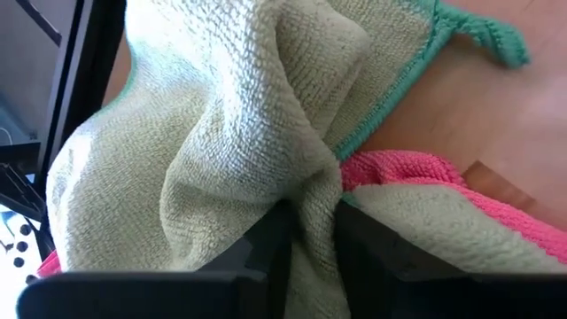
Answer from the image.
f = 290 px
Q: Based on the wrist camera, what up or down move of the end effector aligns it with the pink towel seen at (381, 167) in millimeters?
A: Up 18 millimetres
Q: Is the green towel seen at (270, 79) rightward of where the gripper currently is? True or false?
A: False
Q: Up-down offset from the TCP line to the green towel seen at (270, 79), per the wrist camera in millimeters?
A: Up 50 millimetres
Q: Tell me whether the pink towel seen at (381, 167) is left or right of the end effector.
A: Right
